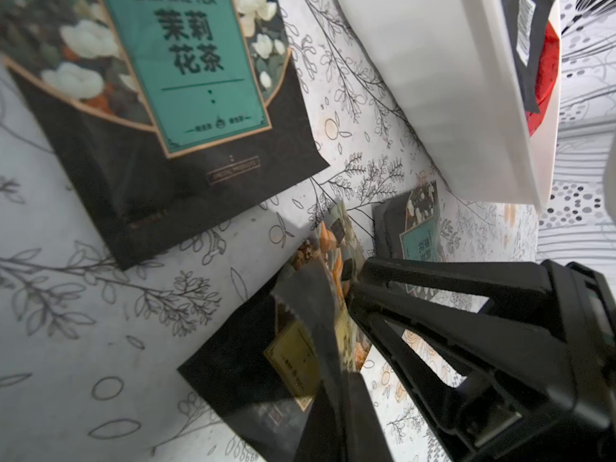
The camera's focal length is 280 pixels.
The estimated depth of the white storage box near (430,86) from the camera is 13 centimeters.
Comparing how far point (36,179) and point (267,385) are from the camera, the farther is point (267,385).
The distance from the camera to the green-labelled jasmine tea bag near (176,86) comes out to 8 centimeters.
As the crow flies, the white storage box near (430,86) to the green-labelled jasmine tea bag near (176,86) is 12 centimeters.
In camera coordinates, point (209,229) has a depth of 9 centimeters.
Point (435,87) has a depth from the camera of 13 centimeters.
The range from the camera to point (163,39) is 8 centimeters.
